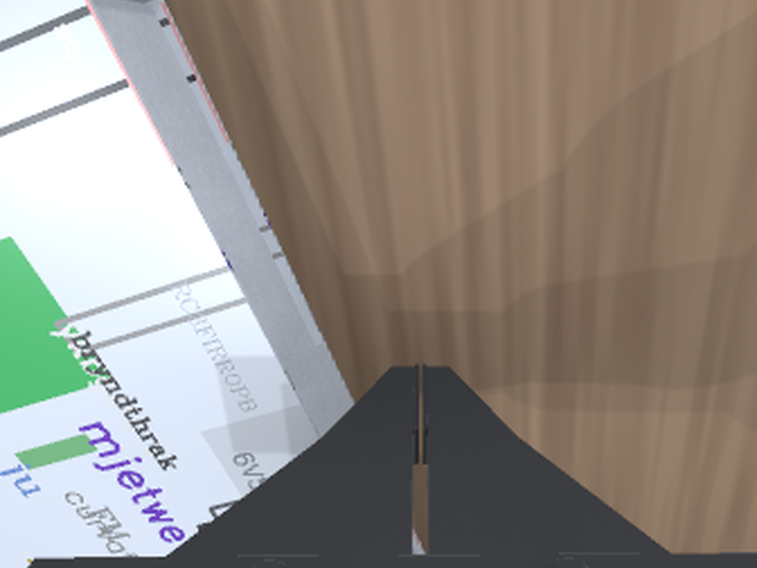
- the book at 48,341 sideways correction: 6.2 cm left
